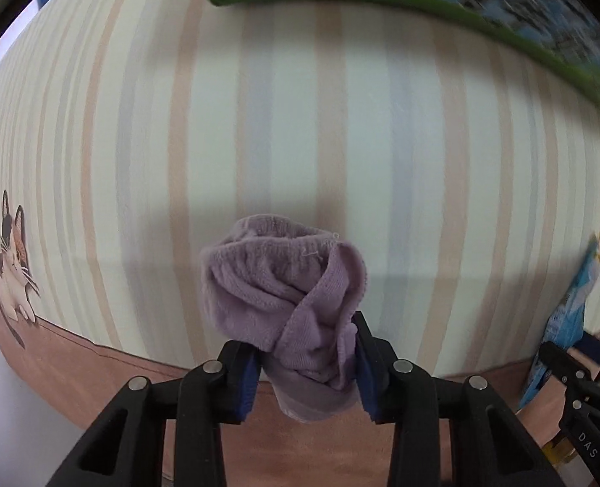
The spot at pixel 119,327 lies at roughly 0.17 m from the camera.
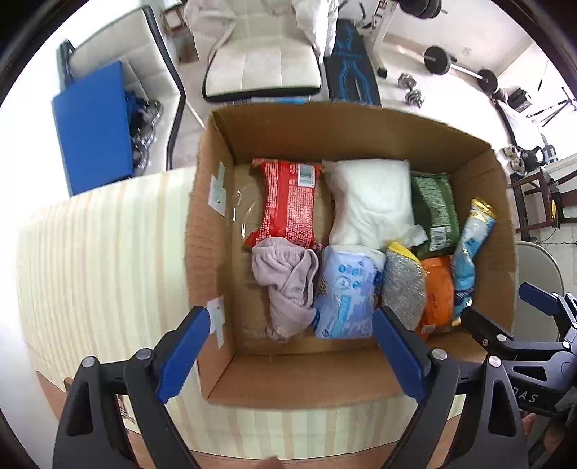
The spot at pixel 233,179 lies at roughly 0.24 m from the camera.
